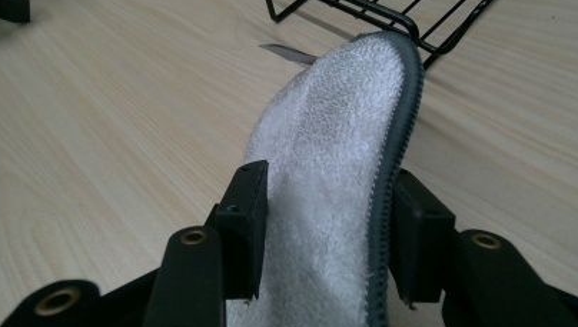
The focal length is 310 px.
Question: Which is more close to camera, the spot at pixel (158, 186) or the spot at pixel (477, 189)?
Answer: The spot at pixel (477, 189).

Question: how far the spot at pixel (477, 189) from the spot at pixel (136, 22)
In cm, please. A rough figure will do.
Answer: Roughly 27 centimeters.

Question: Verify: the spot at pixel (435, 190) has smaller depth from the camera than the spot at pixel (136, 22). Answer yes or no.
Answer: Yes.

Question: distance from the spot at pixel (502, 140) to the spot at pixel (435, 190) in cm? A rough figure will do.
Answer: Roughly 4 centimeters.

